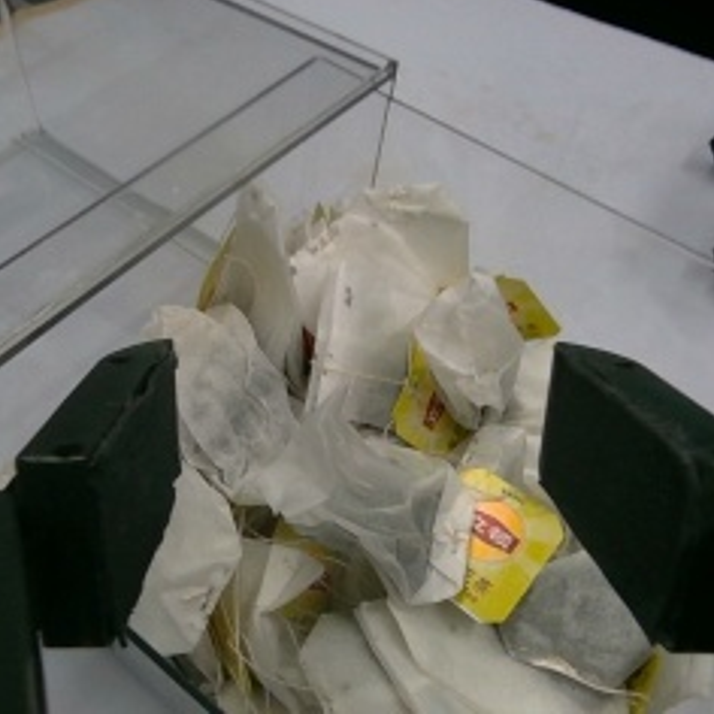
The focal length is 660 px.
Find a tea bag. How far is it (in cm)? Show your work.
Location: (467, 337)
Opposite edges: (445, 290), (502, 413)
Size in pixels = √((502 − 445)² + (413 − 290)²) = 136 px
Physical size ≈ 3.5 cm
Depth = focal length × physical size ÷ size in pixels = 660 × 3.5 ÷ 136 = 17.0 cm
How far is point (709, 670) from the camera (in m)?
0.139
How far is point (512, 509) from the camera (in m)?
0.157
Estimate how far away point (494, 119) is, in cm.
35.3
